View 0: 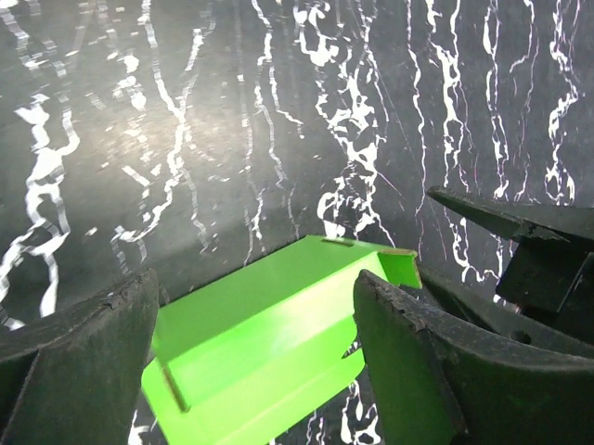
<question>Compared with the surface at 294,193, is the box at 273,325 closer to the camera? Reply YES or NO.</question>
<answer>YES.</answer>
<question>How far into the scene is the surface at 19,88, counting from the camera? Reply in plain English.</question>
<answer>Its depth is about 8.0 inches.</answer>
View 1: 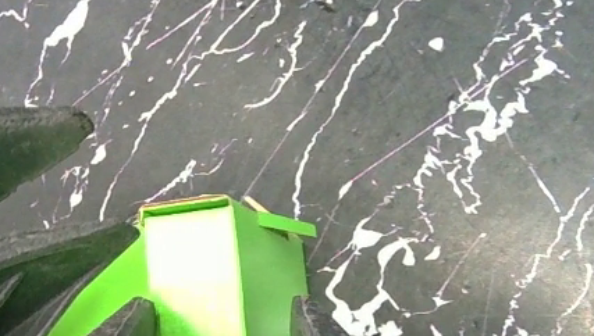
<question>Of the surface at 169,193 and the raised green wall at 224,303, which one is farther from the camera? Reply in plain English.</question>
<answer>the surface at 169,193</answer>
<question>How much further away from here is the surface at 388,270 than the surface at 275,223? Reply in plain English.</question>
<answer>Depth difference is 1.3 inches.</answer>
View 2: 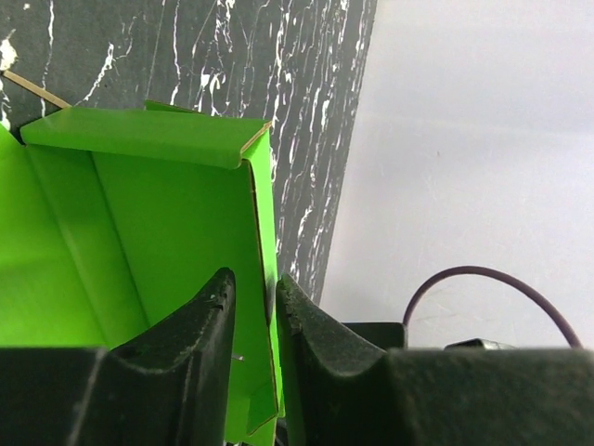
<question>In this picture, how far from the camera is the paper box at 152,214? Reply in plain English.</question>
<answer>I'd say 6.2 inches.</answer>
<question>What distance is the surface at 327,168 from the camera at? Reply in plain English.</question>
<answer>The depth is 23.6 inches.</answer>
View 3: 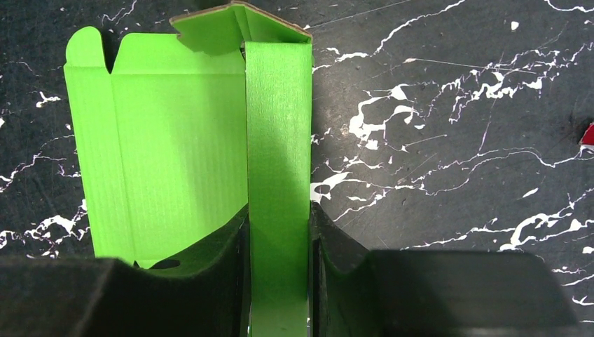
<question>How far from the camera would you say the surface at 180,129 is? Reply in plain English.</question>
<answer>Estimated at 7.2 inches.</answer>
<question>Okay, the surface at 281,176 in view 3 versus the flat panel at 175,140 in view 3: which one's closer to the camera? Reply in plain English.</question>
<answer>Going with the surface at 281,176 in view 3.</answer>
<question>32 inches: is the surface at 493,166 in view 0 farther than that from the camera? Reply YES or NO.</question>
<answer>NO.</answer>
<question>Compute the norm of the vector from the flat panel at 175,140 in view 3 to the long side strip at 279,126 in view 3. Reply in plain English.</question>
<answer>My estimate is 4.1 inches.</answer>
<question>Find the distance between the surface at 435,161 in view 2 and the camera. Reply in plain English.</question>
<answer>I'd say 29.7 inches.</answer>
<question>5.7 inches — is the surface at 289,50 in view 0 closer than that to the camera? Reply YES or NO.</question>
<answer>NO.</answer>
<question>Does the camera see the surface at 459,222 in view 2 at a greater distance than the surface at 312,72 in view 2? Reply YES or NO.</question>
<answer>YES.</answer>
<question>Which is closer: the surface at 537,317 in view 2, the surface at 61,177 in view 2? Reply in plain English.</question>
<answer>The surface at 61,177 in view 2.</answer>
